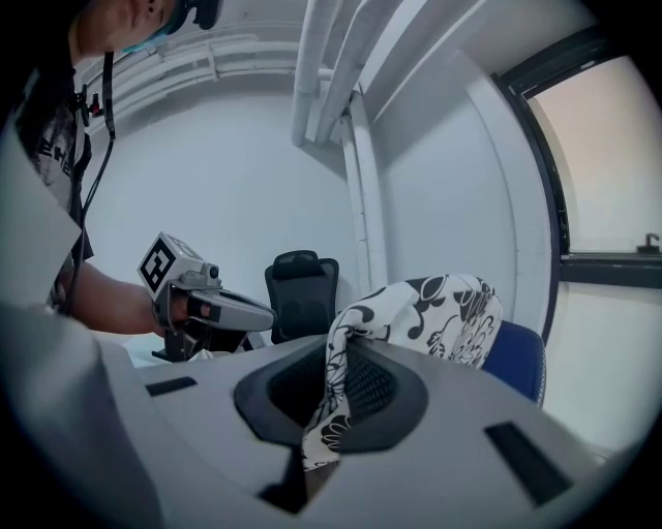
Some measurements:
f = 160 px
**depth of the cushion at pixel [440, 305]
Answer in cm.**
10.3 cm

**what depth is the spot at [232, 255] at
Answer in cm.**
102.2 cm

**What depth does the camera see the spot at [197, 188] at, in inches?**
35.8 in

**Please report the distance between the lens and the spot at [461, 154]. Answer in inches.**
16.3 in

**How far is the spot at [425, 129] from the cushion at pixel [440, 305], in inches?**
33.4 in

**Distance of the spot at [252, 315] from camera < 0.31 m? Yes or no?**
yes

